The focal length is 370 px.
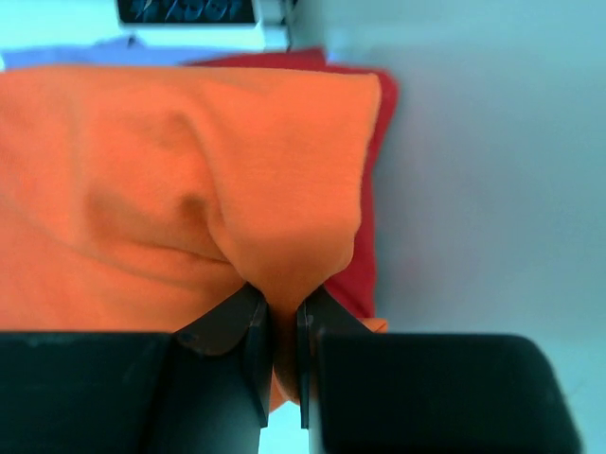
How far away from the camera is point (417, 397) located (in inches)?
1.26

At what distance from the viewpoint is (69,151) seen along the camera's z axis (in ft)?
0.49

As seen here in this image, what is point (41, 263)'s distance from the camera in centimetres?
15.8

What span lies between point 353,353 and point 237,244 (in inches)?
3.48

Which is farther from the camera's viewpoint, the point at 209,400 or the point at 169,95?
the point at 169,95

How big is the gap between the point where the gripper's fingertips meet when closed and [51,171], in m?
0.11

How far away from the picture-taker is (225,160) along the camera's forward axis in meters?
0.13

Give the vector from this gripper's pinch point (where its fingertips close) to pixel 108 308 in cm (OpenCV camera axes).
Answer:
(-7.3, 1.4, 0.0)

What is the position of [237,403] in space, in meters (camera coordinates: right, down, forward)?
(-0.012, 0.032, 0.068)

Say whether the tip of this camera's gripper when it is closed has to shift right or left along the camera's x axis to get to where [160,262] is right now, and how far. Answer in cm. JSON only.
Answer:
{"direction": "left", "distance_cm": 4.9}

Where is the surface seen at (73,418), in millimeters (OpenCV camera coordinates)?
(-19, 16, 31)

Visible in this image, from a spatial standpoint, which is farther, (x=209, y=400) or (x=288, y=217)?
(x=288, y=217)

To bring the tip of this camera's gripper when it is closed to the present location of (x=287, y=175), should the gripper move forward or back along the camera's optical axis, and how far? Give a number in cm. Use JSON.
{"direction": "back", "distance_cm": 2.1}

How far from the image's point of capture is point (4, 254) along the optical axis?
0.16 metres

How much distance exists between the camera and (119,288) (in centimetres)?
14.7

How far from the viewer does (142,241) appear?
14.5cm

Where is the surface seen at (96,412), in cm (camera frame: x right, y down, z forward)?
(-1.8, 1.5, 3.1)

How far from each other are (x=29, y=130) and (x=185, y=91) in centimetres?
7.2

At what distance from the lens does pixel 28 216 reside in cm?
15.7

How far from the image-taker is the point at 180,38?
11.81 inches

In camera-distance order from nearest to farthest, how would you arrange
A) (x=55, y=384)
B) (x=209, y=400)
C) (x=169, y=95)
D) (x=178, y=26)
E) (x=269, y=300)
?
(x=55, y=384), (x=209, y=400), (x=269, y=300), (x=169, y=95), (x=178, y=26)

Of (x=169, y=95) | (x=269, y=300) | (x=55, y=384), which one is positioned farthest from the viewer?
(x=169, y=95)

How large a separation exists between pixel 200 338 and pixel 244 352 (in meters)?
0.01

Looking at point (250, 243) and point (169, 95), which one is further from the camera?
point (169, 95)

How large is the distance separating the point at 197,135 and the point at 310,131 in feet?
0.14

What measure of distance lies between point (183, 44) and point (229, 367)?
0.31 metres

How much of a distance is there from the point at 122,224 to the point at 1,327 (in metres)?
0.07
